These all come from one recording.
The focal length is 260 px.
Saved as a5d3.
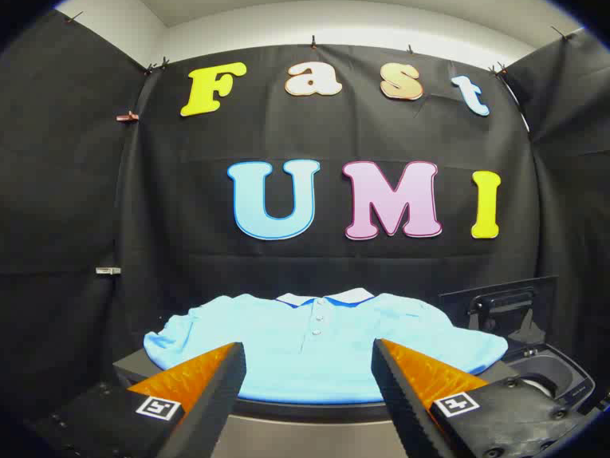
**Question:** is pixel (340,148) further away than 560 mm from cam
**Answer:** yes

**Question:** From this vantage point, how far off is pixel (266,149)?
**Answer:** Pixel (266,149) sits 940 mm from the camera.

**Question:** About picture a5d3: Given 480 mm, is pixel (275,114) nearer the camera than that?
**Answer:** no

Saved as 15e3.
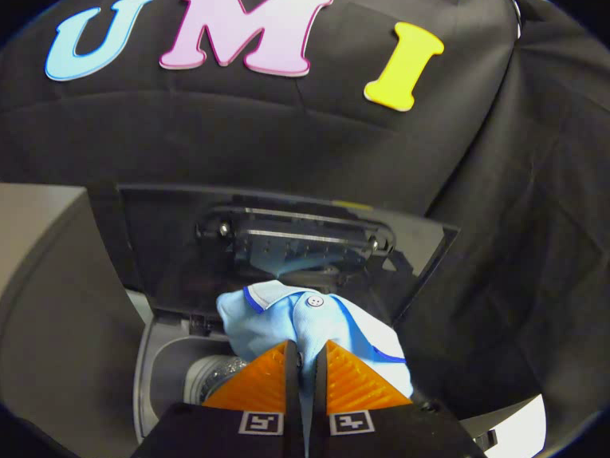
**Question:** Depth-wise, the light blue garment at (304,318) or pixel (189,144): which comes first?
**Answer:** The nearer to the camera, of the light blue garment at (304,318) and pixel (189,144), is the light blue garment at (304,318).

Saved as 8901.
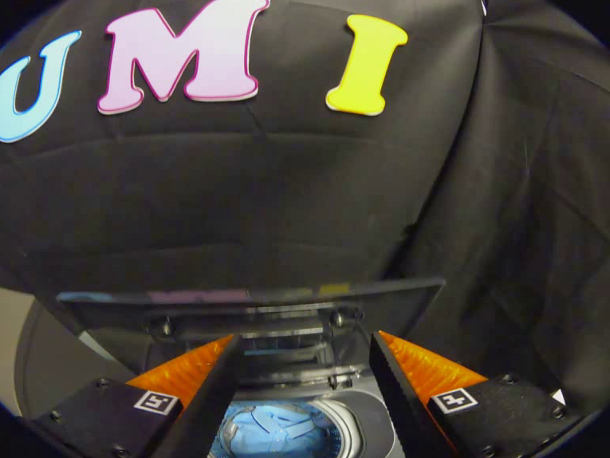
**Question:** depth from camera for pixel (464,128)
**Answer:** Pixel (464,128) is at a depth of 585 mm.

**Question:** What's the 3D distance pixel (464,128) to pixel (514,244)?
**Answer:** The distance of pixel (464,128) from pixel (514,244) is about 387 mm.

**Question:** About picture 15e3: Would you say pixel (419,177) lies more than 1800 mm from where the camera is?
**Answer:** no

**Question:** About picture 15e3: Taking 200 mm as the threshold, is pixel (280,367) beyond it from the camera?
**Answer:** no

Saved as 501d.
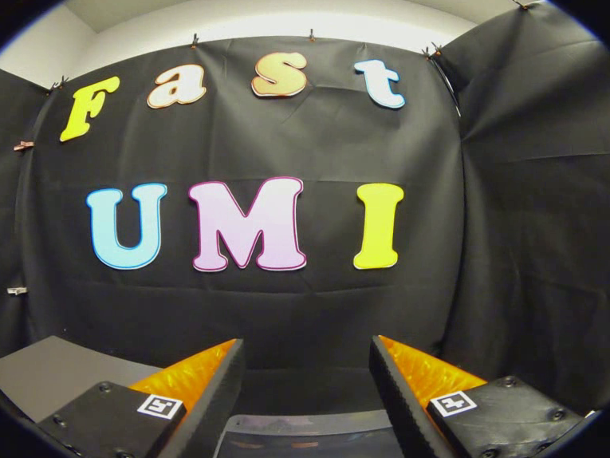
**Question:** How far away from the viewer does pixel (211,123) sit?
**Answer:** Pixel (211,123) sits 774 mm from the camera.

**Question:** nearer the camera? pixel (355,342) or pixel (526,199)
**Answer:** Of pixel (355,342) and pixel (526,199), nearest the camera position is pixel (526,199).

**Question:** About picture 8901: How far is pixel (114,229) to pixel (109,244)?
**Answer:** Measured point to point, pixel (114,229) and pixel (109,244) are 69 mm apart.

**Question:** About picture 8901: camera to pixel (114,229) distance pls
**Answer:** Pixel (114,229) sits 572 mm from the camera.

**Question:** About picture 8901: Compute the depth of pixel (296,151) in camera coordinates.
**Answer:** The estimated depth of pixel (296,151) from the camera is 579 mm.

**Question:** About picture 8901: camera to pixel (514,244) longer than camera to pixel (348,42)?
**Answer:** yes

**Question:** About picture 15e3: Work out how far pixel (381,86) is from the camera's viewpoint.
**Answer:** The estimated depth of pixel (381,86) from the camera is 552 mm.

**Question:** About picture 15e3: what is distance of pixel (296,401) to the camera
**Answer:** From the lens, pixel (296,401) is about 79 mm away.

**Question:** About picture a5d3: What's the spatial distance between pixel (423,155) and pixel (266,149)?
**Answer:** Going straight from pixel (423,155) to pixel (266,149) covers 604 mm.

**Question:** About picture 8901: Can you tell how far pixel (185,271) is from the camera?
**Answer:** Relative to the camera, pixel (185,271) sits at a depth of 717 mm.

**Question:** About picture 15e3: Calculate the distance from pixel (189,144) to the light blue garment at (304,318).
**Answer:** distance from pixel (189,144) to the light blue garment at (304,318) is roughly 615 mm

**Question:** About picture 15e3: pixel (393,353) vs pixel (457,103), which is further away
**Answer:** Between pixel (393,353) and pixel (457,103), the one lying at greater depth is pixel (457,103).

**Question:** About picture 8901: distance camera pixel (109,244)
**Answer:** The camera is separated from pixel (109,244) by 592 mm.

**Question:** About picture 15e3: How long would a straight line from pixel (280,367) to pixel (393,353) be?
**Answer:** Pixel (393,353) lies at a distance from pixel (280,367) of about 78 mm.

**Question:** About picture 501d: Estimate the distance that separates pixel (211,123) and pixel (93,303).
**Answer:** Taking depth into account, pixel (211,123) and pixel (93,303) are 897 mm apart.

